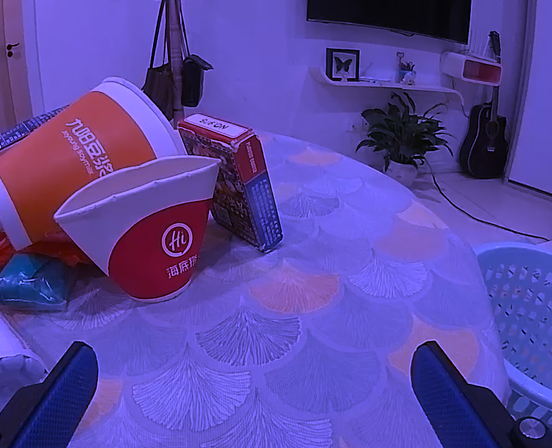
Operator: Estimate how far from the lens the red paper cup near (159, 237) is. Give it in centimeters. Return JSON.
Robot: {"answer_cm": 17.9}
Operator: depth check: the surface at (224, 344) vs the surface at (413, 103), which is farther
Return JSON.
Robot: {"answer": "surface at (413, 103)"}
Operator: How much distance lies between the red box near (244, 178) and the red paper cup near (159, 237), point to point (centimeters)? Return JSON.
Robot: {"answer_cm": 5.2}
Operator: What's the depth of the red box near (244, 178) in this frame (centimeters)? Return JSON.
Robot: {"answer_cm": 19.4}
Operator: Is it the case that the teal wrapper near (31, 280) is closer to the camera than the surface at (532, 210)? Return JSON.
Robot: {"answer": true}
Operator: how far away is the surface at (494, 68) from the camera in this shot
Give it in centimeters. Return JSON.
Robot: {"answer_cm": 198.8}
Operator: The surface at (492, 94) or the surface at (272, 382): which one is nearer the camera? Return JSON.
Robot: {"answer": "surface at (272, 382)"}
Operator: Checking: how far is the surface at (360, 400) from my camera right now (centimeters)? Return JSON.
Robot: {"answer_cm": 16.3}
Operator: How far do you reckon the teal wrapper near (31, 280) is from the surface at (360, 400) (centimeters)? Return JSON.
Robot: {"answer_cm": 17.8}
